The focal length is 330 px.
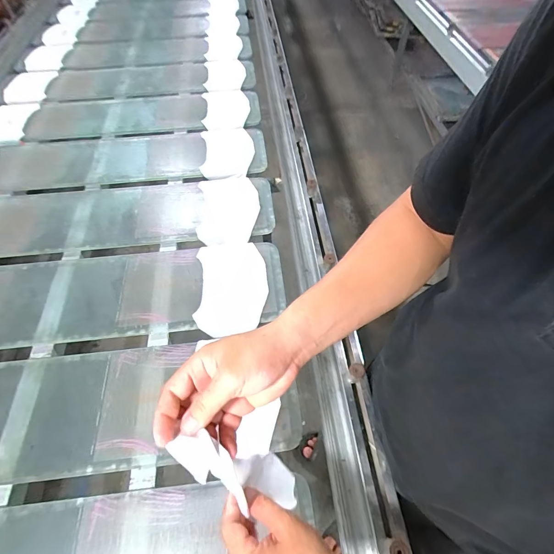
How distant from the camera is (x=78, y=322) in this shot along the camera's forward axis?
0.652m

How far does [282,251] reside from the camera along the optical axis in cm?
180.1

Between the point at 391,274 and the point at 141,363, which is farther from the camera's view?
the point at 141,363

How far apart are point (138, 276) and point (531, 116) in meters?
0.681

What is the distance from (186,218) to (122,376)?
15.37 inches

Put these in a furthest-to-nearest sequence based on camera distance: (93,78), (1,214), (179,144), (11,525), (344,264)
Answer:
(93,78) → (179,144) → (1,214) → (11,525) → (344,264)

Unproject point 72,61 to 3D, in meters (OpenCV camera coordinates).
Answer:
(-0.776, -0.818, 1.258)

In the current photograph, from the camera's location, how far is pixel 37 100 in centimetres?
109.0

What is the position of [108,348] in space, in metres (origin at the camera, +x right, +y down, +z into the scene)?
(-0.325, 0.138, 0.636)

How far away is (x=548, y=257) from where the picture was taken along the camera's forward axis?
0.641 ft

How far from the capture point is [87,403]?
566 mm

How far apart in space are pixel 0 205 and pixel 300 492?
935mm

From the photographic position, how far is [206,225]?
800 mm

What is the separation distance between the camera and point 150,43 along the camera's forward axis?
52.65 inches

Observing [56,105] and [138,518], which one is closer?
[138,518]

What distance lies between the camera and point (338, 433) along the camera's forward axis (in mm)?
533

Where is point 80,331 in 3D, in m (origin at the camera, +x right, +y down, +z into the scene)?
(-0.383, 0.106, 0.644)

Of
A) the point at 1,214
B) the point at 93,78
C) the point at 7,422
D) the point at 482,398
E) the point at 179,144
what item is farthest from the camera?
the point at 93,78

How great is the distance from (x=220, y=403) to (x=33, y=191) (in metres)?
0.904

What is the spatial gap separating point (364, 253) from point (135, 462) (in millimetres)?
474

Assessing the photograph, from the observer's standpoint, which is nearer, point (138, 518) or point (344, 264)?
point (344, 264)

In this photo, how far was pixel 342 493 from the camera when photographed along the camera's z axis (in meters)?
0.488

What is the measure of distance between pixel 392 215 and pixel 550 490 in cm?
28.0
